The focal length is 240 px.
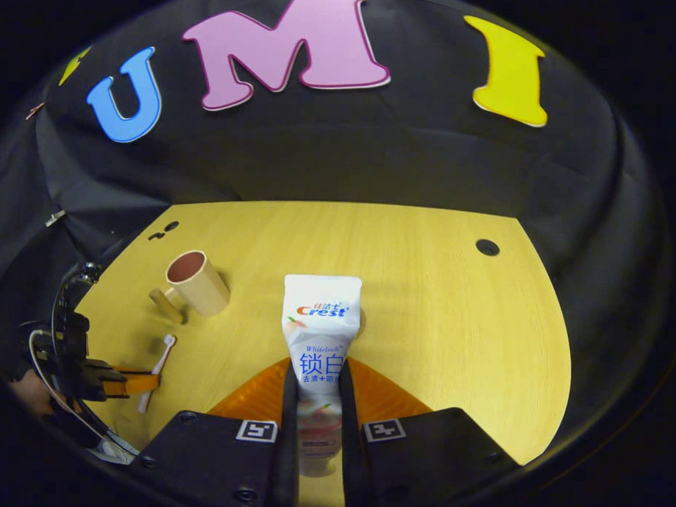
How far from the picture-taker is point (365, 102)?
13.36 inches

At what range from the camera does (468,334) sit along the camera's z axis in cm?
29.4

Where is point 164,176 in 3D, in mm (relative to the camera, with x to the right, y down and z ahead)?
(-519, -271, 543)

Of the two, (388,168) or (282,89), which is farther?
(388,168)

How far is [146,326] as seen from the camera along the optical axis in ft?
1.09

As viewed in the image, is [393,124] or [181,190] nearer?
[393,124]

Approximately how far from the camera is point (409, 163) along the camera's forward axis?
443 millimetres

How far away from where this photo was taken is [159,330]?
0.33 m

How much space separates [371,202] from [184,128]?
0.50 metres

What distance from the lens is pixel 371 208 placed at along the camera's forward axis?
1.881ft

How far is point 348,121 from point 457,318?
426 mm

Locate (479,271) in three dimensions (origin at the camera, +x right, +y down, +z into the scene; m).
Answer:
(0.263, 0.037, 0.384)

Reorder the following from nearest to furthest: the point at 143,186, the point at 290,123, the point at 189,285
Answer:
1. the point at 189,285
2. the point at 290,123
3. the point at 143,186

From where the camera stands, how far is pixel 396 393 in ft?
0.30

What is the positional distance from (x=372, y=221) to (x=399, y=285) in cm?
20.9

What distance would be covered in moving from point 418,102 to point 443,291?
372 mm

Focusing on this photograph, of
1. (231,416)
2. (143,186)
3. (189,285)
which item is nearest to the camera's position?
(231,416)

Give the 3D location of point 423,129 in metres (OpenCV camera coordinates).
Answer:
(0.165, -0.260, 0.367)

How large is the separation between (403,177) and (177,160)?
1.890ft

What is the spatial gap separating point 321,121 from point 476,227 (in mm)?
419

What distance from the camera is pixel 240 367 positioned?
282 millimetres

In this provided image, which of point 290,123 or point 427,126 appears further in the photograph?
point 290,123

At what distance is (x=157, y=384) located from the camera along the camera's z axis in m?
0.24
